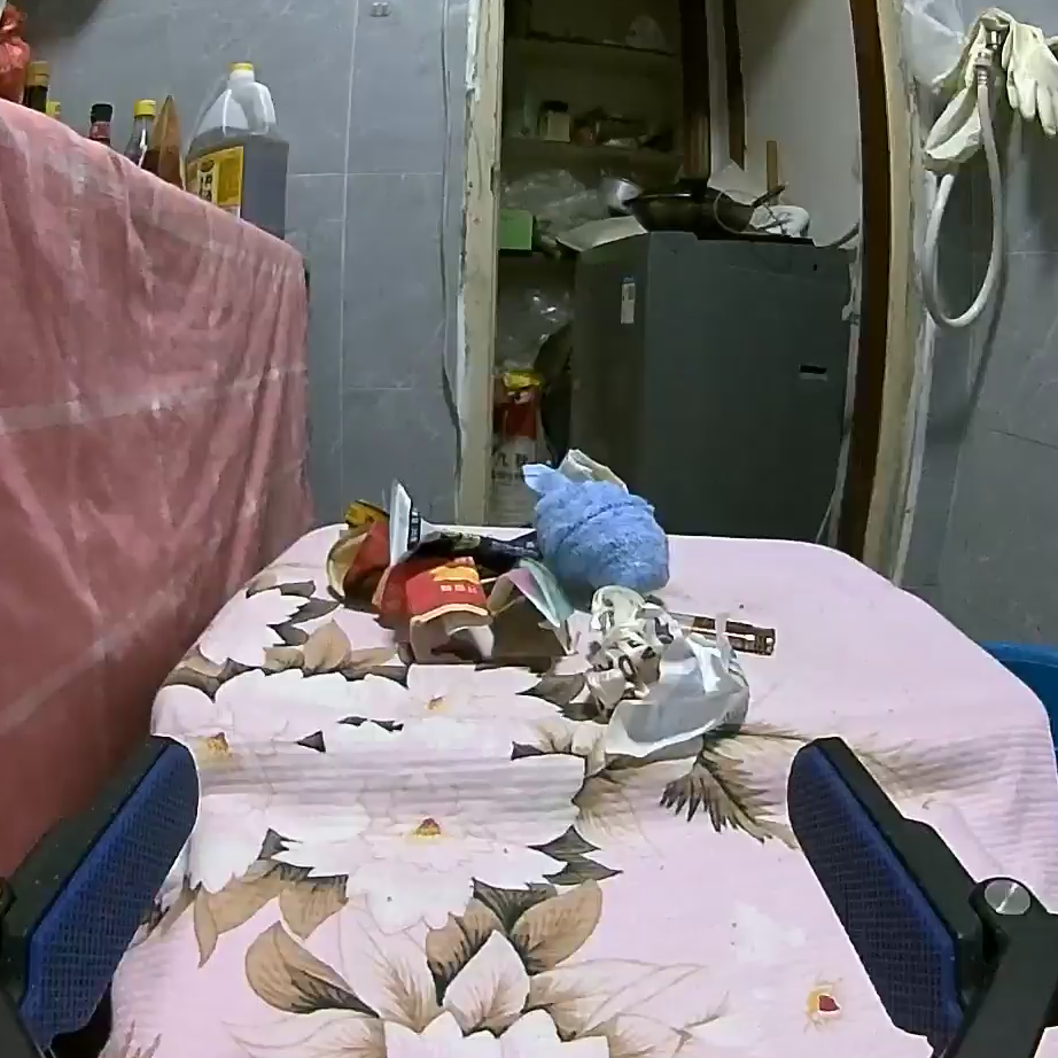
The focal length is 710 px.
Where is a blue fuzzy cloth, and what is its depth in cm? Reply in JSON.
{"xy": [599, 537], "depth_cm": 38.9}
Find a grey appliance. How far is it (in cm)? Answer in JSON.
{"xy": [708, 350], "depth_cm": 131.4}
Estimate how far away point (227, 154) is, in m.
0.671
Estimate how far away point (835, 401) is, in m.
1.381
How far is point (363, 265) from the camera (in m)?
0.872
